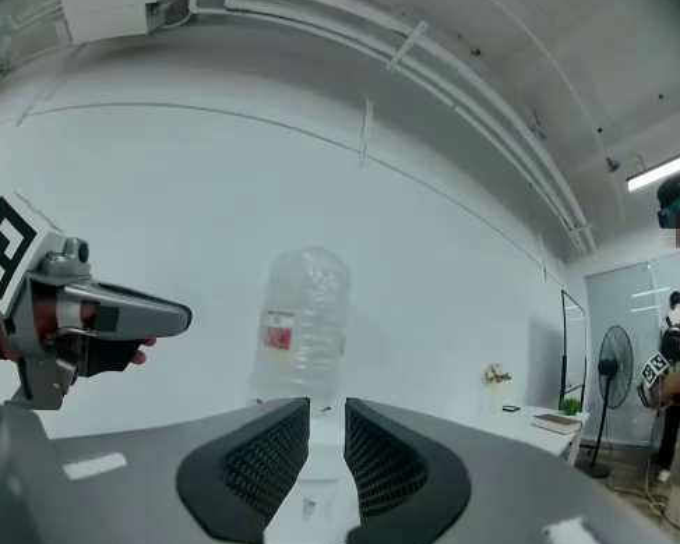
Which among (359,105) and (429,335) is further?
(359,105)

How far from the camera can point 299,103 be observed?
1110 millimetres

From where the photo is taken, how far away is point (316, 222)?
0.928 m

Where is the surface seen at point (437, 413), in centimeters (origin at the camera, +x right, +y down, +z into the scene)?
(52.7, 72.2, 91.5)

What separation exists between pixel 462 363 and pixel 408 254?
701 mm

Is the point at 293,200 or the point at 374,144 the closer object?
the point at 293,200

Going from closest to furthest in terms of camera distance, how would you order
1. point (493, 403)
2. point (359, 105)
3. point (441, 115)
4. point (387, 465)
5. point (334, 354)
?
1. point (387, 465)
2. point (334, 354)
3. point (493, 403)
4. point (359, 105)
5. point (441, 115)

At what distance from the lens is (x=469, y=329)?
115.1cm

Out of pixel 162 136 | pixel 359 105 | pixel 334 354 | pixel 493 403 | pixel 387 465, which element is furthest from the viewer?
pixel 359 105

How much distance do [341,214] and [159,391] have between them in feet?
3.404

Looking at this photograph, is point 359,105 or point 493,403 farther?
point 359,105

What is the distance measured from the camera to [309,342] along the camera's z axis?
0.519 meters

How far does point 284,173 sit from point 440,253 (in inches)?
37.45

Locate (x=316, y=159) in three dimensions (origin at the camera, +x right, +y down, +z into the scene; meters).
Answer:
(-0.113, -0.579, 1.031)

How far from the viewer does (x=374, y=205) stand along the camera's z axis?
43.00 inches

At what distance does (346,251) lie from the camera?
3.109 ft

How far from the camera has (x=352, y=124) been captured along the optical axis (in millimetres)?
1220

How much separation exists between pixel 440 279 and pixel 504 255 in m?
0.938

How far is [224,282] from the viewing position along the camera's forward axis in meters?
0.706

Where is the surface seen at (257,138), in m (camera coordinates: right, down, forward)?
(-0.396, -0.678, 0.937)

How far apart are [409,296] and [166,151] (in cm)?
135.9

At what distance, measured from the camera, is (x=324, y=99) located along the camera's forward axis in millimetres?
1205

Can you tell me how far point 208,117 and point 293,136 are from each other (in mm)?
464
